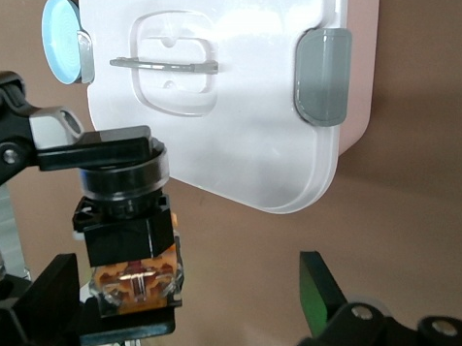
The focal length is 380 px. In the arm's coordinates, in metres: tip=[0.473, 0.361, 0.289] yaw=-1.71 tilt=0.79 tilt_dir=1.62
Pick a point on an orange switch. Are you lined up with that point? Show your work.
Orange switch: at (129, 252)
Spot straight below the gripper: (189, 259)
Gap right in the picture ≈ 0.004 m
Gap up in the picture ≈ 0.021 m
Picture right, in the arm's axes = (cos(yaw), sin(yaw)) = (cos(-1.71), sin(-1.71)) = (-0.139, -0.990)
Picture up, in the arm's axes = (-sin(yaw), cos(yaw)) = (0.990, -0.139)
Move = gap right · picture right + gap up · picture up = 0.004 · (-0.139, -0.990) + 0.021 · (0.990, -0.139) = (0.020, -0.007) m
Goal = tip + move = (0.473, 0.361) + (0.020, -0.007) = (0.493, 0.354) m
Length of the move = √(0.020² + (-0.007)²) = 0.021 m
Lined up (within 0.02 m)? 0.021 ≥ 0.02, so no
